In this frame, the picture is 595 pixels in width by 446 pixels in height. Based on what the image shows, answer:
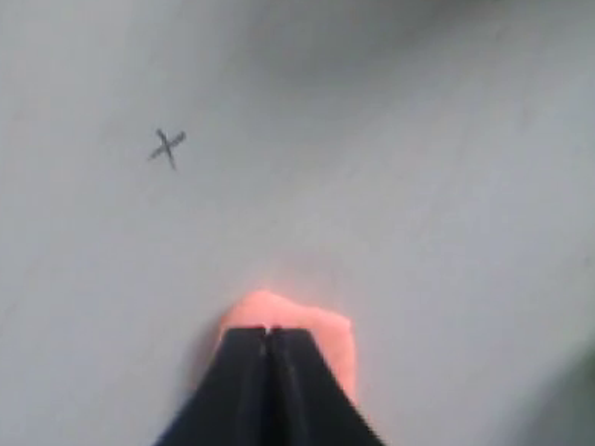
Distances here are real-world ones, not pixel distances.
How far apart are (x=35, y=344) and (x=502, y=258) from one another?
114 mm

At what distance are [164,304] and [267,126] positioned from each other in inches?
1.94

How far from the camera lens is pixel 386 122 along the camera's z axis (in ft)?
0.58

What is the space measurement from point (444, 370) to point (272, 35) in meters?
0.09

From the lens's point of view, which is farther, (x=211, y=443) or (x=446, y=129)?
(x=446, y=129)

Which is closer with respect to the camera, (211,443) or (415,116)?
(211,443)

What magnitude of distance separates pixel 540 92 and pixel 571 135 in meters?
0.01

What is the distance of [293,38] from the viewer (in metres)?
0.17

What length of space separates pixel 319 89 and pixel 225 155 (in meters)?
0.03

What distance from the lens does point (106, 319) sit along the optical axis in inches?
7.02

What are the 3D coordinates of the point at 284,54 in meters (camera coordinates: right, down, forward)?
(-0.003, -0.039, 0.172)

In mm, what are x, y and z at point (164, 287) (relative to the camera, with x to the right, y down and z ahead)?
(-32, 15, 179)

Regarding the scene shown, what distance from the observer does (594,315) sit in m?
0.19

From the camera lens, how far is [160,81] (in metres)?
0.17

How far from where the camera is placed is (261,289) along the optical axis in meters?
0.18

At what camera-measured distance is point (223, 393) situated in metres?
0.09

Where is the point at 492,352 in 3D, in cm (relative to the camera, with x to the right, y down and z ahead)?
(4.8, 3.2, 19.2)

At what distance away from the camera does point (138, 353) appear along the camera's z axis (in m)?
0.18

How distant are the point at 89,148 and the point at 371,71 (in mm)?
68

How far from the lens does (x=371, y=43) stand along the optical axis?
0.17 meters

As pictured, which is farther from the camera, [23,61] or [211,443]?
[23,61]
